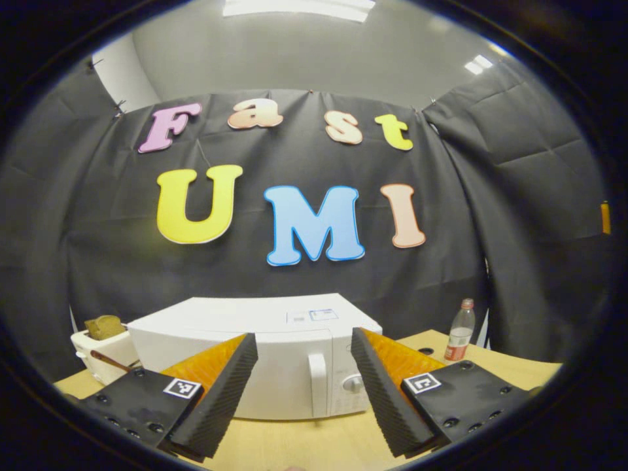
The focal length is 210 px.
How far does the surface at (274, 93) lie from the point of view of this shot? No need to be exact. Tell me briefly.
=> I'd estimate 94 centimeters.
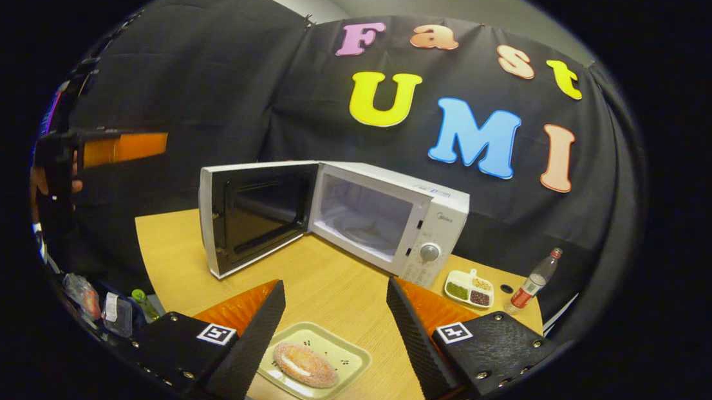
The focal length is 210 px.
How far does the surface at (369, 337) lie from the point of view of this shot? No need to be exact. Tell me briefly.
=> I'd estimate 28 centimeters.
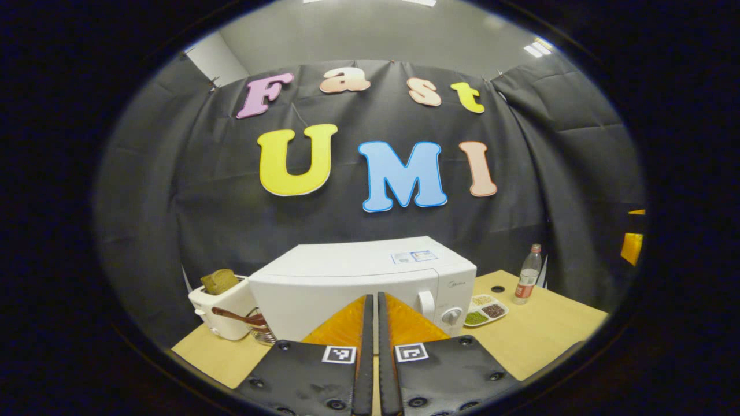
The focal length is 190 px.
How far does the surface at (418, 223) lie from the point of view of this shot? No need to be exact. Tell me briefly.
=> I'd estimate 74 centimeters.
